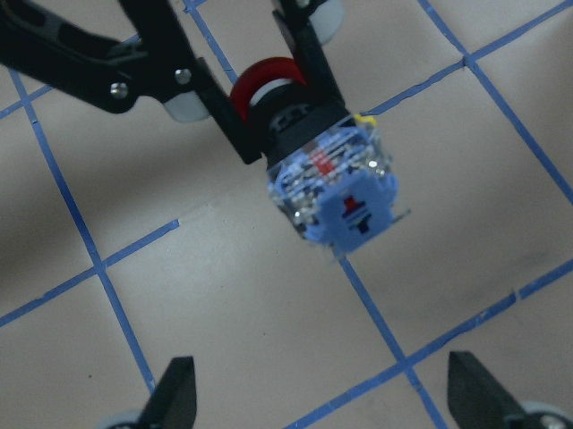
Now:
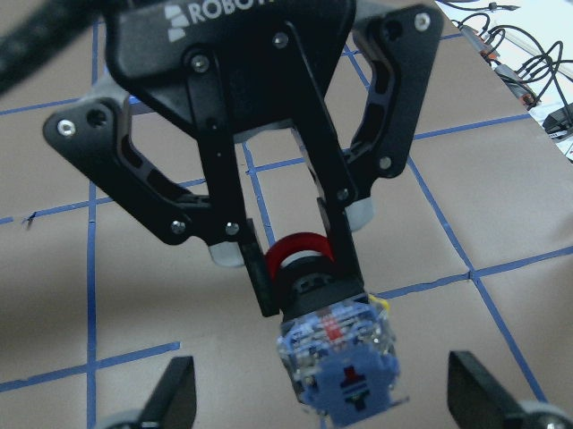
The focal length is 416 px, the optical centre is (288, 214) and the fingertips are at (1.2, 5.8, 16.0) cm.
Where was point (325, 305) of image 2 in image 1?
[310, 138]
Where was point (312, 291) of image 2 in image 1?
[291, 127]
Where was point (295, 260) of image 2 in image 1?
[265, 95]
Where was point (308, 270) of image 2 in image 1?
[281, 103]
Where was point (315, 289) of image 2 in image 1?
[295, 123]
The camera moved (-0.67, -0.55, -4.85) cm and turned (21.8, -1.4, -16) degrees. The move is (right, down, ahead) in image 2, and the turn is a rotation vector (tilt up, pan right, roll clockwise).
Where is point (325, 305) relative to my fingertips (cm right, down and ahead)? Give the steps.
Same point in image 1: (310, 138)
Lens distortion: small
Corrected for the turn = (310, 138) rotated by (-21.8, 1.4, 16) degrees = (318, 307)
Shift in x = 318 - 325 = -7 px, too small to triangulate
Depth by eye: about 14.5 cm
Right of the camera = (x - centre x) * depth / focal length = (325 - 288) * 14.5 / 416 = 1.3 cm
Down from the camera = (y - centre y) * depth / focal length = (305 - 214) * 14.5 / 416 = 3.2 cm
Offset = (right, down, depth) - fingertips = (1.3, 3.2, 14.5) - (1.2, 5.8, 16.0) = (0.1, -2.6, -1.5) cm
Between the fingers? no
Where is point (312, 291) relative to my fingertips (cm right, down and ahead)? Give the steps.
Same point in image 1: (291, 127)
Lens distortion: small
Corrected for the turn = (291, 127) rotated by (-21.8, 1.4, 16) degrees = (303, 291)
Shift in x = 303 - 312 = -9 px, too small to triangulate
Depth by eye: about 15.9 cm
Right of the camera = (x - centre x) * depth / focal length = (312 - 288) * 15.9 / 416 = 0.9 cm
Down from the camera = (y - centre y) * depth / focal length = (291 - 214) * 15.9 / 416 = 2.9 cm
Offset = (right, down, depth) - fingertips = (0.9, 2.9, 15.9) - (1.2, 5.8, 16.0) = (-0.3, -2.9, -0.1) cm
Between the fingers? no
